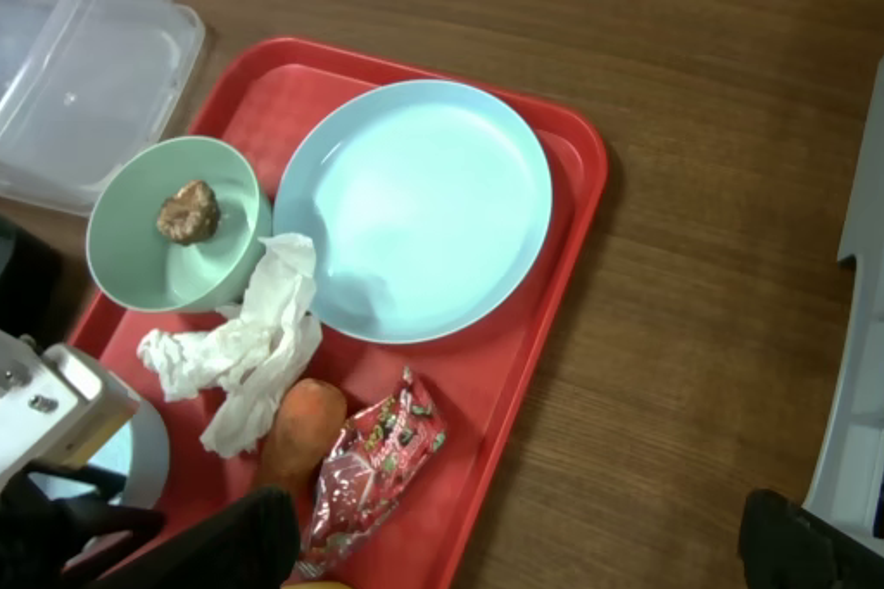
Query: What's the sideways correction so the jaws line up with the plate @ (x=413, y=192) (inches)? A rough figure will do.
Result: left: 3 in
Query: Which way is the carrot, left or right of the gripper jaws?
Result: left
Query: How much reach is still needed along the approach axis to get level with the carrot (inches)? A rough figure will do.
Result: 7 in
Query: The plate — how far ahead of the fingertips along the approach axis (inches)? A rough figure will do.
Result: 12 in
